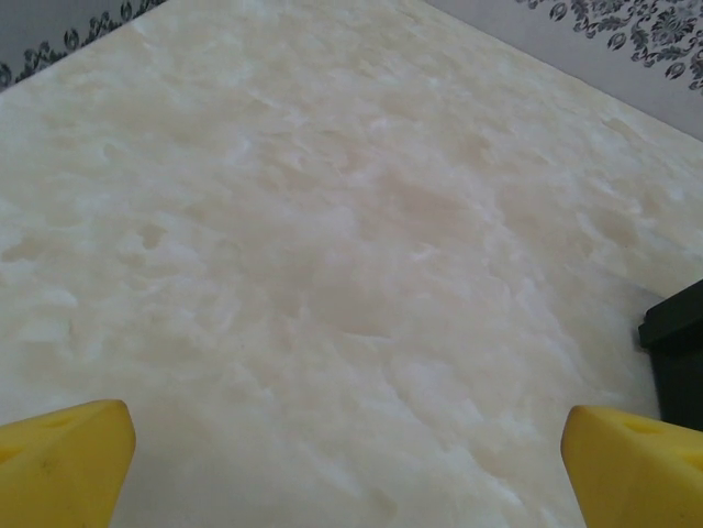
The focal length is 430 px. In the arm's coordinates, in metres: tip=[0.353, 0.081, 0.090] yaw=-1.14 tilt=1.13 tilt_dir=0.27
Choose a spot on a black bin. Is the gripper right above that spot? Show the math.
Black bin: pixel (676, 352)
Going straight down, the gripper lands at: (280, 488)
Offset right in the picture ≈ 0.196 m
Offset up in the picture ≈ 0.070 m
Picture right, in the arm's axes = (cos(yaw), sin(yaw)) = (cos(-1.14), sin(-1.14)) = (0.418, -0.909)
Picture up, in the arm's axes = (-sin(yaw), cos(yaw)) = (0.909, 0.418)
Move = offset right × picture right + offset up × picture up = 0.196 × (0.418, -0.909) + 0.070 × (0.909, 0.418) = (0.146, -0.149) m
Goal = tip + move = (0.353, 0.081) + (0.146, -0.149) = (0.499, -0.068) m
Distance to move = √(0.146² + (-0.149)²) = 0.209 m
Lined up (within 0.02 m)? 0.209 ≥ 0.02, so no
